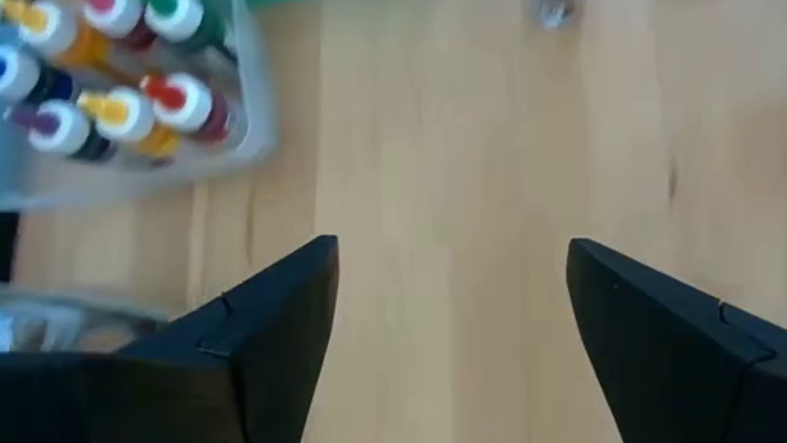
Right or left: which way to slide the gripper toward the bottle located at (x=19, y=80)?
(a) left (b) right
a
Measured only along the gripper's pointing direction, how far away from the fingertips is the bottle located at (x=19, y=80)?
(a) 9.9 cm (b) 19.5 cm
b
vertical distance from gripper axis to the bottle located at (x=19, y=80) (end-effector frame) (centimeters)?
Up: 0.7 cm
